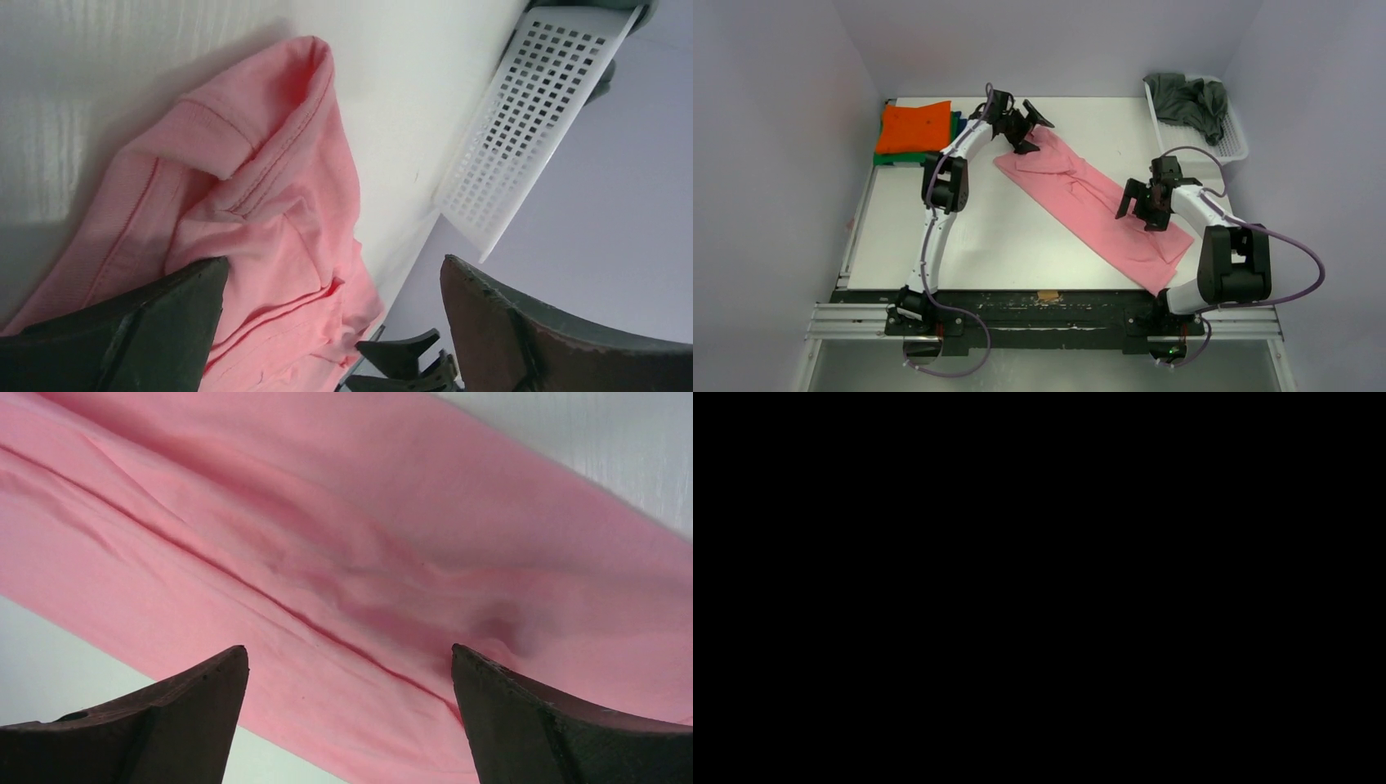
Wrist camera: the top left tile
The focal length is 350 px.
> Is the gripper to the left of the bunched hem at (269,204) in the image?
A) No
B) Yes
A
